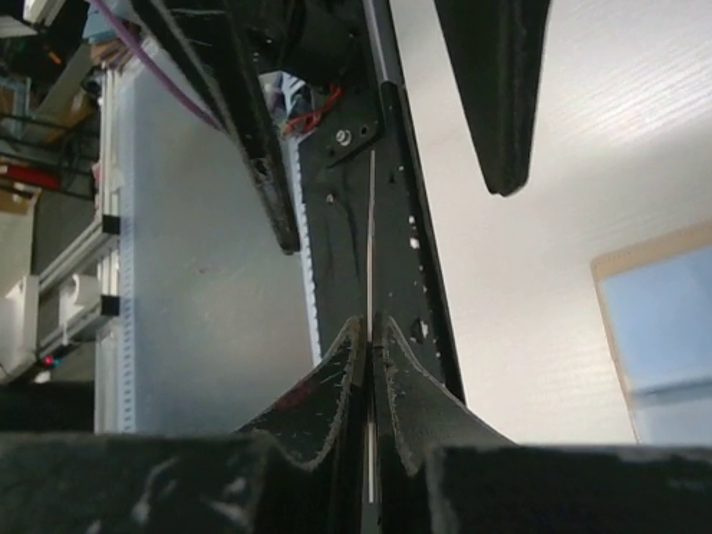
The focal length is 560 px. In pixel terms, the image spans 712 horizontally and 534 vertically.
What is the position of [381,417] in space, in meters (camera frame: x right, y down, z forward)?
(0.004, 0.022, 0.084)

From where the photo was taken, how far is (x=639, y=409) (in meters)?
0.28

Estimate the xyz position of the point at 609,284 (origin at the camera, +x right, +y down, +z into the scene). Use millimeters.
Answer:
(142, 10, 307)

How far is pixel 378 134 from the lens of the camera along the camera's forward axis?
17.70 inches

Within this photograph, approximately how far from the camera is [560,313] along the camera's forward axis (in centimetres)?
32.6

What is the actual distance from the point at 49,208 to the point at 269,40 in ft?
12.88

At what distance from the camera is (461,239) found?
387mm

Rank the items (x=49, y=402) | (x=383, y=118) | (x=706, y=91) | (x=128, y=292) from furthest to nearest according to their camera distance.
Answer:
(x=49, y=402) → (x=128, y=292) → (x=383, y=118) → (x=706, y=91)

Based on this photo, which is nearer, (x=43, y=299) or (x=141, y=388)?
(x=141, y=388)

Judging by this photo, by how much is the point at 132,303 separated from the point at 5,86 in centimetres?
345.0

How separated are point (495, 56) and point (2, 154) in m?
3.79

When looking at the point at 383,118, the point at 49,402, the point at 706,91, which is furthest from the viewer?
the point at 49,402

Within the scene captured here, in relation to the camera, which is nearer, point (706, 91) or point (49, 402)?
point (706, 91)

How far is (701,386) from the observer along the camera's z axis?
0.860 ft

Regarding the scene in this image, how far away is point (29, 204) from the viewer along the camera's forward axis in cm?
403.6

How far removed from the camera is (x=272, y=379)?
0.52 m

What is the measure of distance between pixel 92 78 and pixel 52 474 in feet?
11.83

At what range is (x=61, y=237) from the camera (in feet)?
11.63

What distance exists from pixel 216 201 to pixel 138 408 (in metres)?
0.28

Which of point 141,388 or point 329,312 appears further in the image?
point 141,388

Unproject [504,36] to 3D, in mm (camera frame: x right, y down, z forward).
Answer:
(30, -46, 111)

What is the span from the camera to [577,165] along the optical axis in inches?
13.01

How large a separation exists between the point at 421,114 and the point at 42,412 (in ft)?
2.55
